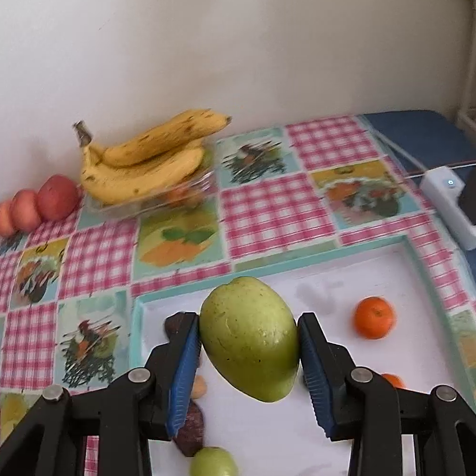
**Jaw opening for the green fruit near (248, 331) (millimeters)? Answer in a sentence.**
From the image, the width of the green fruit near (248, 331) is estimated at 37 mm.

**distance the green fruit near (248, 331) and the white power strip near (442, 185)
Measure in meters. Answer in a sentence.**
The actual distance between the green fruit near (248, 331) and the white power strip near (442, 185) is close to 0.342 m.

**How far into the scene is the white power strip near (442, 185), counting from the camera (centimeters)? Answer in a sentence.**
The white power strip near (442, 185) has a depth from the camera of 30.9 cm.

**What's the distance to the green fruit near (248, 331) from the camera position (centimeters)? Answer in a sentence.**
Relative to the camera, the green fruit near (248, 331) sits at a depth of 10.2 cm.

